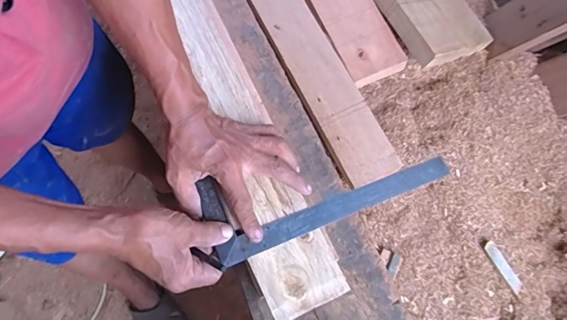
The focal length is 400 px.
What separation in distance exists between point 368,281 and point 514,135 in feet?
1.490

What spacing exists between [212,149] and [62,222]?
0.516 feet

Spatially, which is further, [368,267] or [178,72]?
[368,267]

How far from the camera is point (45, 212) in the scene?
363mm

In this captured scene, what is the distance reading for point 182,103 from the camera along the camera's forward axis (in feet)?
1.430

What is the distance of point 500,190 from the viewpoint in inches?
29.70

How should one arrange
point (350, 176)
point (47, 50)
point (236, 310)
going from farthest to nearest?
point (236, 310), point (350, 176), point (47, 50)

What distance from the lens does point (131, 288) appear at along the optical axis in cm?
97.0

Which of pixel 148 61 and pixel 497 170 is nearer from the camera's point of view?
pixel 148 61

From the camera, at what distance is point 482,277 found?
72.5 centimetres

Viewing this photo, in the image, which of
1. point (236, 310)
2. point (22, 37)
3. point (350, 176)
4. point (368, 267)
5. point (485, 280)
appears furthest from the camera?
point (236, 310)

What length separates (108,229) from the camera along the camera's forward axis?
0.378m

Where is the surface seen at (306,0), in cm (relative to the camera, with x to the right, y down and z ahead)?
(4.5, -30.5, 77.3)

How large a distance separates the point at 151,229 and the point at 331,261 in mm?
199

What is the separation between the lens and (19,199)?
362mm

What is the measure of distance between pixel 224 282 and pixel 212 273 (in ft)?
2.207

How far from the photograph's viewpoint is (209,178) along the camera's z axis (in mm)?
475

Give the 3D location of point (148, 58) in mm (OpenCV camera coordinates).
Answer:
(-139, -104, 414)

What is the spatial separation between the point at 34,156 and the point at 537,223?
0.891m

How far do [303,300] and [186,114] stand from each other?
0.786ft

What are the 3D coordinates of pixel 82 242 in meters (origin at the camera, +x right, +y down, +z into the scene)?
(-0.185, 0.075, 0.369)

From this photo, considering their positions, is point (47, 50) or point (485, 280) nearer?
point (47, 50)

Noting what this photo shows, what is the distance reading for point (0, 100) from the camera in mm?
439
